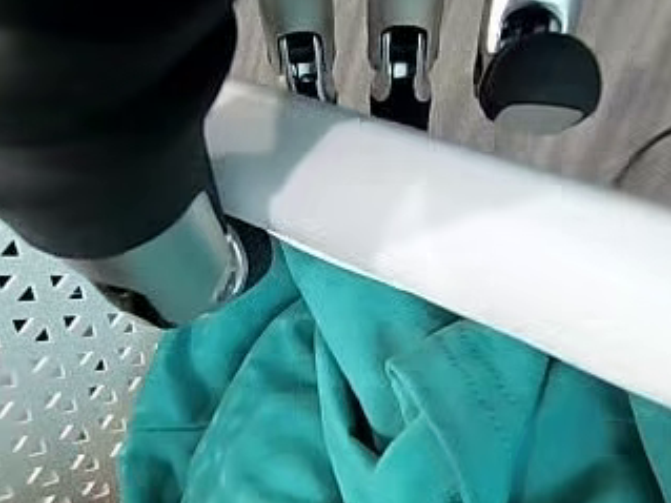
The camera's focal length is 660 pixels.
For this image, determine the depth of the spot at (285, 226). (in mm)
It's 110 millimeters away.
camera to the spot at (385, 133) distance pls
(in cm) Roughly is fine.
10 centimeters from the camera.
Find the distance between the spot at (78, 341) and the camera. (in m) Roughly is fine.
Looks like 0.20 meters.
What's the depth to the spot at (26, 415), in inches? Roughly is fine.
It's 8 inches away.
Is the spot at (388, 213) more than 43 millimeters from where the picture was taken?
Yes
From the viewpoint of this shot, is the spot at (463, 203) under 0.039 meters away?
No
